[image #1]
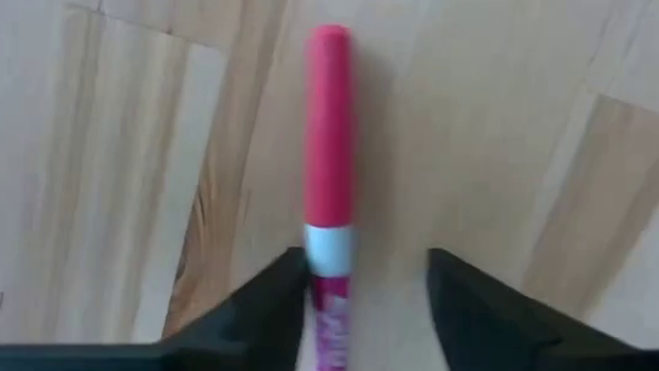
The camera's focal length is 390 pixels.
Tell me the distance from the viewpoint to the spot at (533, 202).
3.1 inches

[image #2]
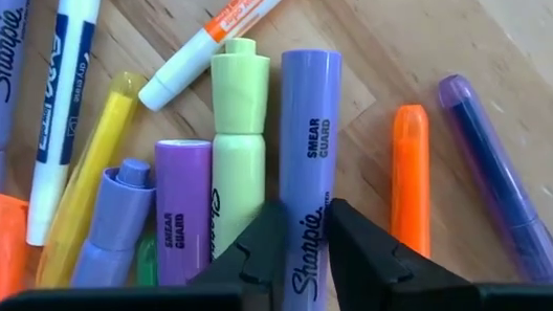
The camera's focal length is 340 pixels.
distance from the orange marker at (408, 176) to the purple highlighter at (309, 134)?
1.2 inches

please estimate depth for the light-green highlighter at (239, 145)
3.2 inches

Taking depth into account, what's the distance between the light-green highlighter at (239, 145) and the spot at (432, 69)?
2.2 inches

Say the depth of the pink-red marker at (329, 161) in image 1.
2.8 inches

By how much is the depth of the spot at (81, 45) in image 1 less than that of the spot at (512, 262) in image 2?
1.1 inches

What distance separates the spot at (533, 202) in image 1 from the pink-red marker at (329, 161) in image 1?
1.7 inches

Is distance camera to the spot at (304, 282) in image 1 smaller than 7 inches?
Yes

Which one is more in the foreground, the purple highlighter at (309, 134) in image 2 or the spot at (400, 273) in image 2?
The spot at (400, 273) in image 2

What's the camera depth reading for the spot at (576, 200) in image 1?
3.1 inches

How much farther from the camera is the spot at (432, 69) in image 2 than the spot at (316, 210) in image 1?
0.8 inches

